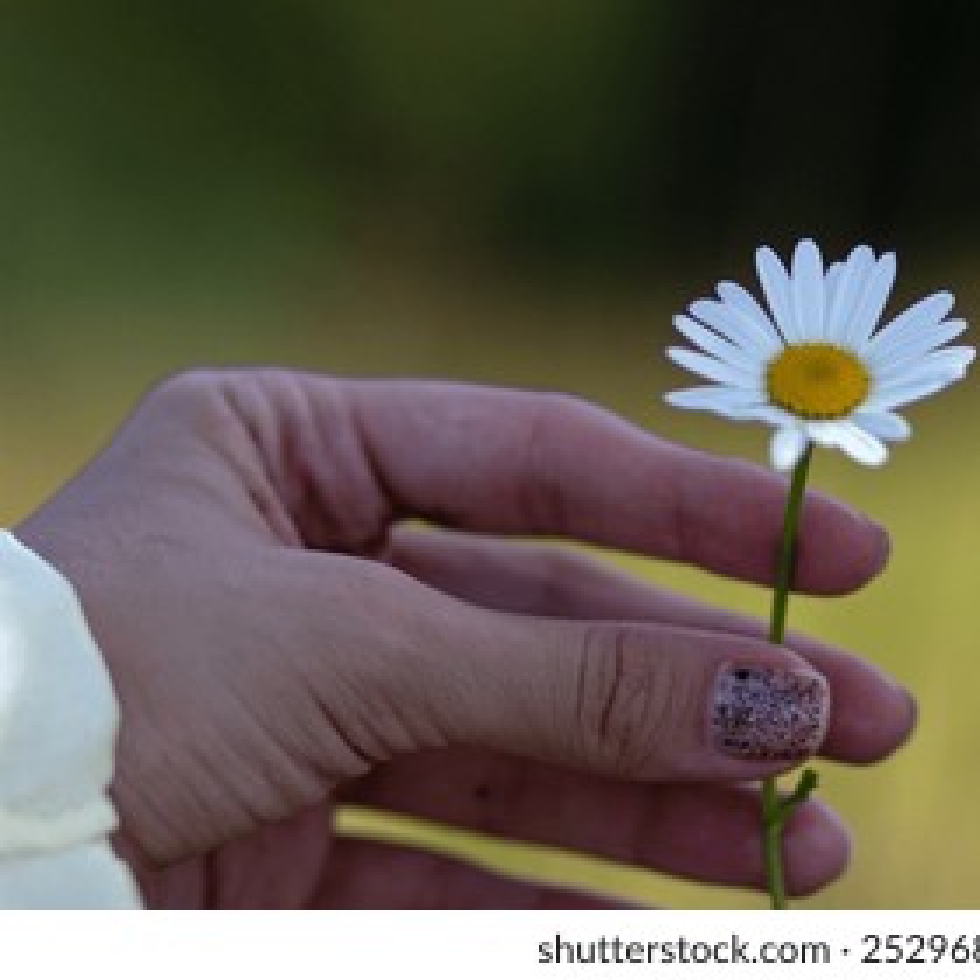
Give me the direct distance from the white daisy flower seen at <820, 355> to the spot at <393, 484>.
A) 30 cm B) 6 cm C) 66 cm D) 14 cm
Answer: D)
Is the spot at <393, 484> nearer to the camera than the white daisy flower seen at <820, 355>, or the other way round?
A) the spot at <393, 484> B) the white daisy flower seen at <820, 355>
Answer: B)
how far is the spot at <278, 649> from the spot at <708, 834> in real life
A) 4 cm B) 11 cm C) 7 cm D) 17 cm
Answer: B)
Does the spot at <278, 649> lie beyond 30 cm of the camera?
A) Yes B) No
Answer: A)
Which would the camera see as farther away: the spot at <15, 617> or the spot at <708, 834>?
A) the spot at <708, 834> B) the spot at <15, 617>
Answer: A)
